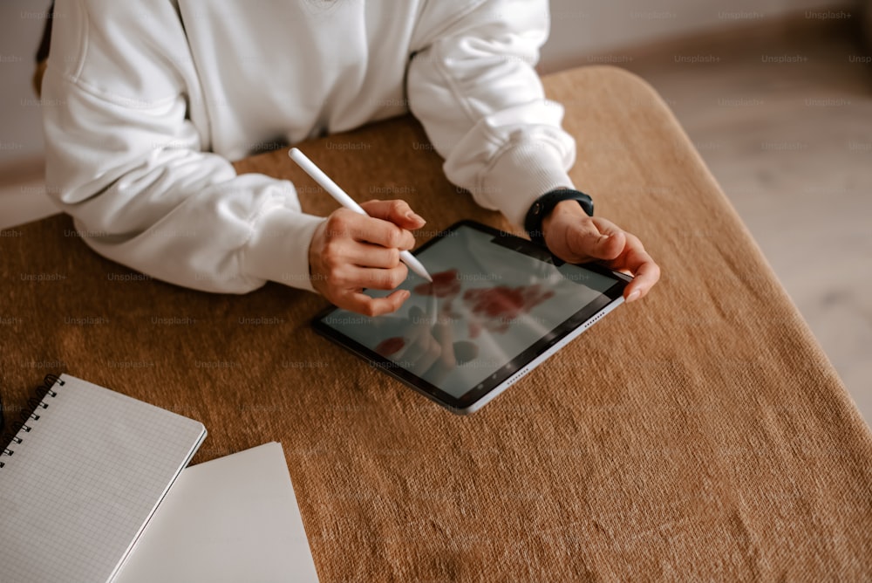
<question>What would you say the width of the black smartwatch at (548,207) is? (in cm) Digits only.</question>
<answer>4.7</answer>
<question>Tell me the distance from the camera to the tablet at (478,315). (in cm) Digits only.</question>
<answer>100.1</answer>
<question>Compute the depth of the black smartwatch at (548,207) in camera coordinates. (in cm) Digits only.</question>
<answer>107.3</answer>
